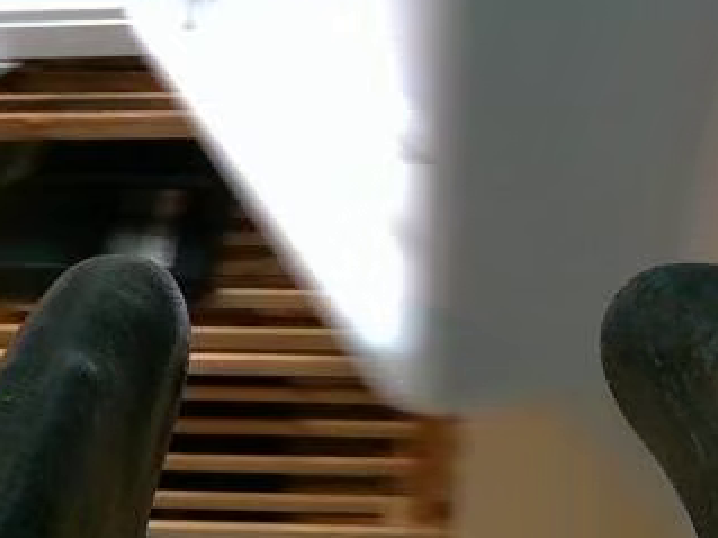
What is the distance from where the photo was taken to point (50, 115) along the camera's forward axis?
52.8 cm

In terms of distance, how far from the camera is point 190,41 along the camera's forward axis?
0.401 metres

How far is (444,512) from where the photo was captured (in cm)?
67.2

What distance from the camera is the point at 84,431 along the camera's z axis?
0.068m

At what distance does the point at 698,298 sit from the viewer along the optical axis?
3.49 inches

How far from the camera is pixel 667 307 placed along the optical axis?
3.61 inches

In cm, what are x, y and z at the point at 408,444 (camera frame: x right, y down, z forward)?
(3.6, 12.7, 65.5)

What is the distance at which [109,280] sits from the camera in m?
0.090

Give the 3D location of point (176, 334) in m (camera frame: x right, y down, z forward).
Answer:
(-0.019, 0.007, 0.094)

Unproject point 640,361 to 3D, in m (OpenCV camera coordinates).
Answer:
(0.029, 0.010, 0.094)

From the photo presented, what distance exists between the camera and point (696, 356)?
0.276ft

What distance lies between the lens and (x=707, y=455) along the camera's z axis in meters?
0.084
